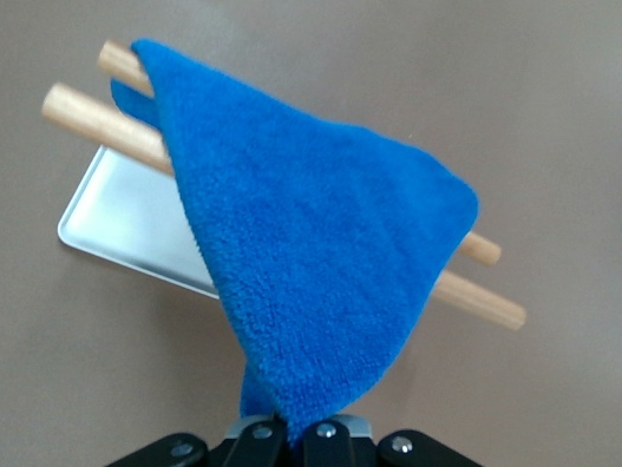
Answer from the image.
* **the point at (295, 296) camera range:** 16 centimeters.
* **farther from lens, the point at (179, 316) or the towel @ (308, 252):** The point at (179, 316).
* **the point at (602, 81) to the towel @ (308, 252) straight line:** 50 centimeters.
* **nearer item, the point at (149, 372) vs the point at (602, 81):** The point at (149, 372).
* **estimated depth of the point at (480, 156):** 41 centimeters.
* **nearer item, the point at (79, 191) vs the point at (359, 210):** The point at (359, 210).
